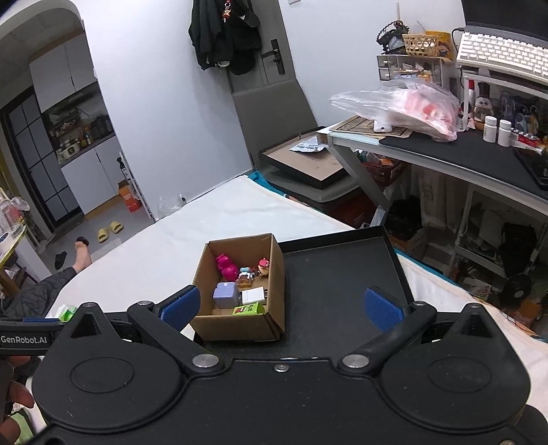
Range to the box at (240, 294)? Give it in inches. 19.7 in
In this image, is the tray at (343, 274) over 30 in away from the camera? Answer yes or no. no
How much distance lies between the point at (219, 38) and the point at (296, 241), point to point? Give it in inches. 51.2 in
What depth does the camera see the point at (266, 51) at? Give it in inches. 46.1 in
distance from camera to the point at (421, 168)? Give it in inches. 28.2 in
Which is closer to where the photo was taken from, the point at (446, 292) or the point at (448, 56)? the point at (446, 292)
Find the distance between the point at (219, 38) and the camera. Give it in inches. 44.9 in
